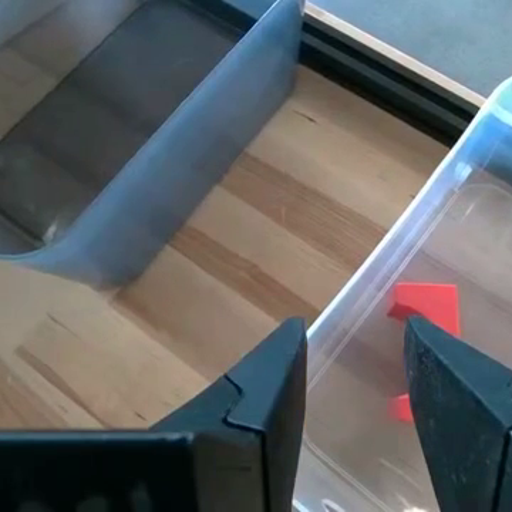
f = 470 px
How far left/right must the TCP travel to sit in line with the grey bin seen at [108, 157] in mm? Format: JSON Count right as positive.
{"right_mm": -131}
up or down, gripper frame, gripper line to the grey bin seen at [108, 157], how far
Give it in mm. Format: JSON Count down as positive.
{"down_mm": -17}
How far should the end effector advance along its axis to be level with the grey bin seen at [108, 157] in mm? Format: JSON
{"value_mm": 176}
